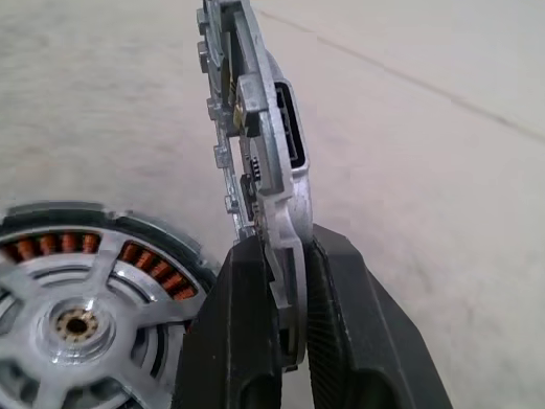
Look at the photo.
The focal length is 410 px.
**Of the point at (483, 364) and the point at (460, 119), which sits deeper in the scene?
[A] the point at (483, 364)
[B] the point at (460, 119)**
[B]

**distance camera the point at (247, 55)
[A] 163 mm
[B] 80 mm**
[B]

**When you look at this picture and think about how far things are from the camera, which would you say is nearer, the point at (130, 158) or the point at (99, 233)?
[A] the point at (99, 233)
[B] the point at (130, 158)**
[A]

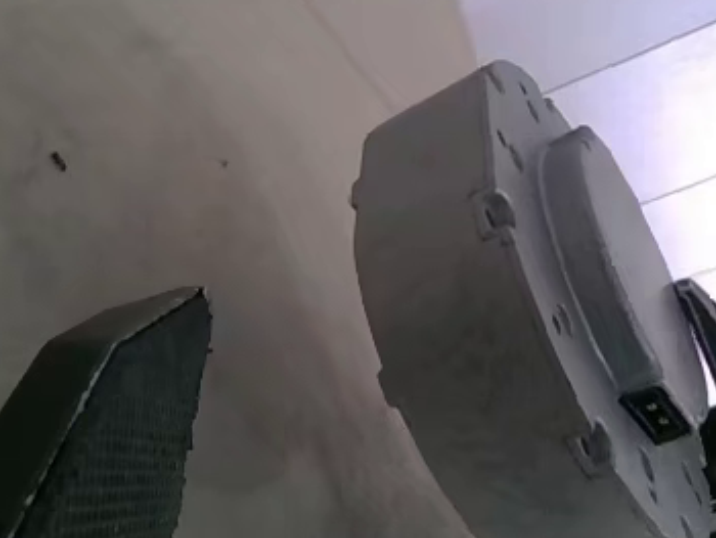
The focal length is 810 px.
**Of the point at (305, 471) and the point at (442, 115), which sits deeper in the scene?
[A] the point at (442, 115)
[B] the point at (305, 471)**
[B]

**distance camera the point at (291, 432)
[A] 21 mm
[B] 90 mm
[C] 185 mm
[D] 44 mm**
[C]

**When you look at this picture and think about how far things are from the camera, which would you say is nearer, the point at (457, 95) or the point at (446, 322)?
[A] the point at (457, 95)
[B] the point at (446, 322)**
[B]

